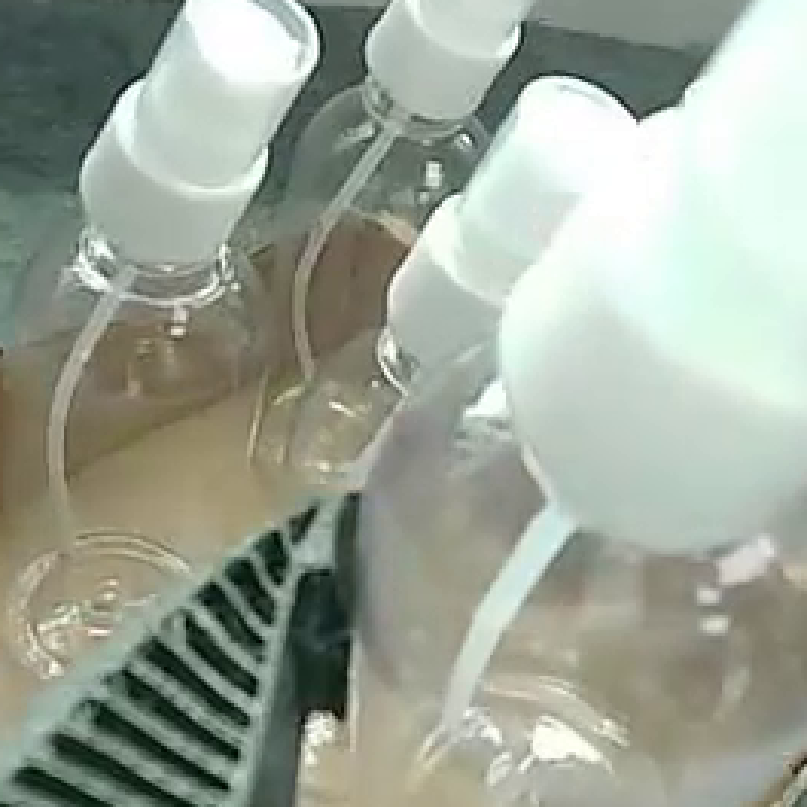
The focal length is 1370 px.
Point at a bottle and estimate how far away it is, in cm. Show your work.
Position in the image: (147, 324)
Edge pixels: (25, 277), (262, 372)
Apparent size = √((262 - 25)² + (372 - 277)²) = 255 px
Real size ≈ 3.8 cm
Distance = focal length · real size / apparent size = 1370 · 3.8 / 255 = 20.4 cm
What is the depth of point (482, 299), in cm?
17.7
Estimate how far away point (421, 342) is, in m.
0.19
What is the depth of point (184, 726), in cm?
8.9
